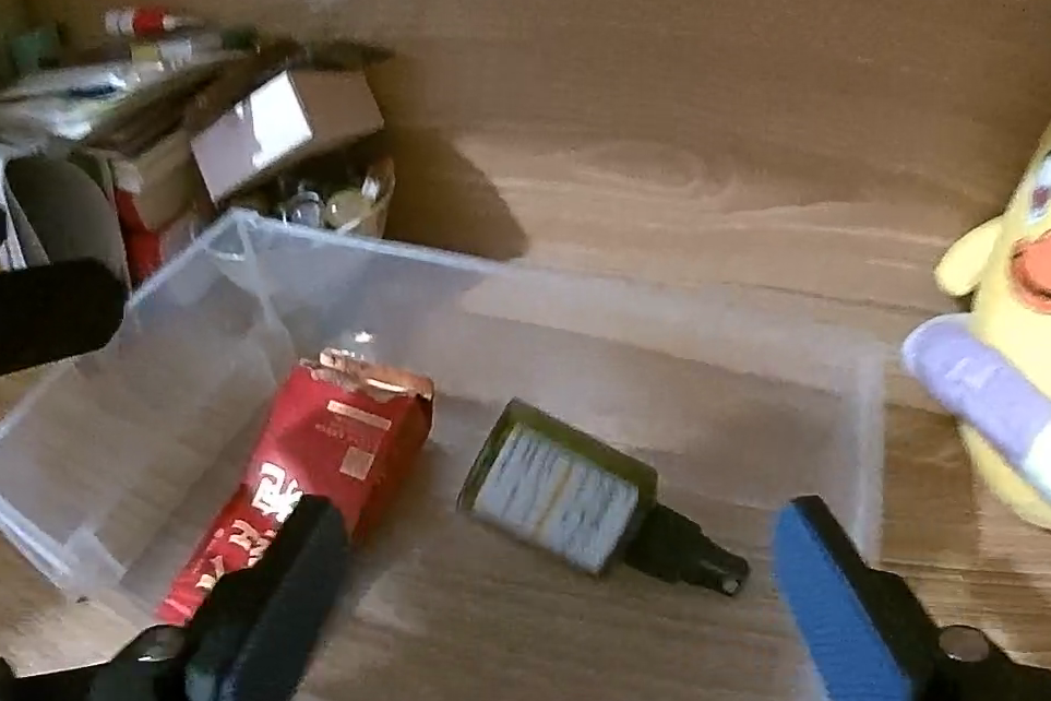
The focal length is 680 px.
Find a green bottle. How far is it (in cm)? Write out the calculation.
Location: (547, 485)
Opposite edges: (584, 571), (640, 460)
Span in the image = √((640 − 584)² + (571 − 460)²) = 124 px
Actual span ≈ 3.9 cm
Distance = focal length × actual span / span in the image = 680 × 3.9 / 124 = 21.4 cm
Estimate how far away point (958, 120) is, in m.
0.257
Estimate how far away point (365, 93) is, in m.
0.327
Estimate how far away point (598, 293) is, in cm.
22.0
